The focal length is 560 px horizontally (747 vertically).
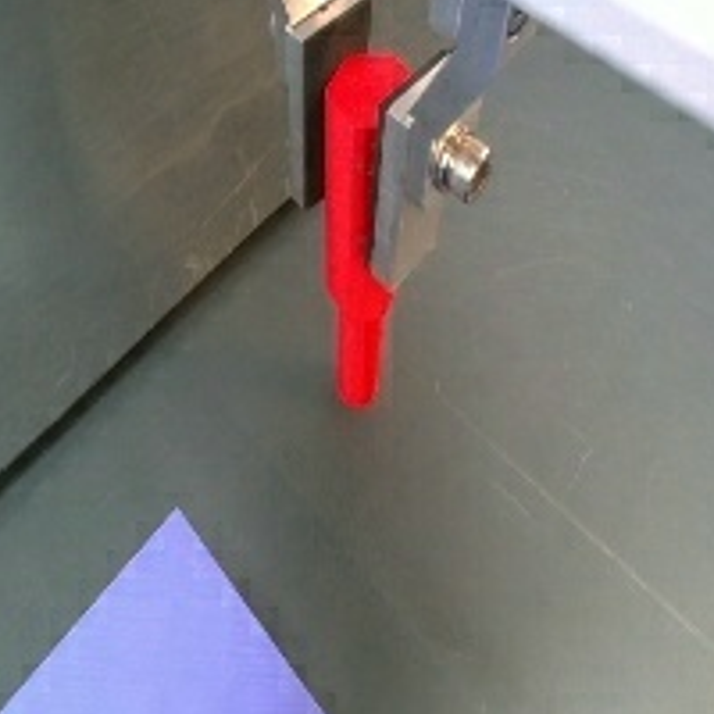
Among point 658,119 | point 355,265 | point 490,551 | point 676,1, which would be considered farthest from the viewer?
point 658,119

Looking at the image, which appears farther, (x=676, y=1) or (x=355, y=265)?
(x=355, y=265)

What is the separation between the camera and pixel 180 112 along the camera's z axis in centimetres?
21.3

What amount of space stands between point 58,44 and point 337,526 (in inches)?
6.26

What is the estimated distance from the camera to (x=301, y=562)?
0.180m

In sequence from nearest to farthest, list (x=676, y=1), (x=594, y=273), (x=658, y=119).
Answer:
(x=676, y=1) → (x=594, y=273) → (x=658, y=119)

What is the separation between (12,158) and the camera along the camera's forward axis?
0.593 feet

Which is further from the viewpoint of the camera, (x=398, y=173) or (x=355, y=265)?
(x=355, y=265)

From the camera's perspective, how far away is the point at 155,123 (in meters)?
0.207

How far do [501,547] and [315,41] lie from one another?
128 millimetres

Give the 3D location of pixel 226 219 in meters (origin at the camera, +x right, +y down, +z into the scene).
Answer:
(-0.053, -0.042, 0.225)

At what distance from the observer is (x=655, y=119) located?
28.0 centimetres

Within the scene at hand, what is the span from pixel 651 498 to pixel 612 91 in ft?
0.568

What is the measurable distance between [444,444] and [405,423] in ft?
0.049

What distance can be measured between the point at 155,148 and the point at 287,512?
0.114m

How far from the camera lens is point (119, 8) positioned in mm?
199

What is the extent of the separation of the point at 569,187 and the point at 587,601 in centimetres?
14.3

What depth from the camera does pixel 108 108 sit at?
198 mm

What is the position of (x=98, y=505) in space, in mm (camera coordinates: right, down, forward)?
(-89, 38, 188)

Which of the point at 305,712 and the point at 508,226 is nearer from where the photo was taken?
the point at 305,712

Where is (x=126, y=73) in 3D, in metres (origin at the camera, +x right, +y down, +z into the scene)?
(-0.086, -0.080, 0.201)

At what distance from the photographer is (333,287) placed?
0.562ft

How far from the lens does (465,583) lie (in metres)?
0.178
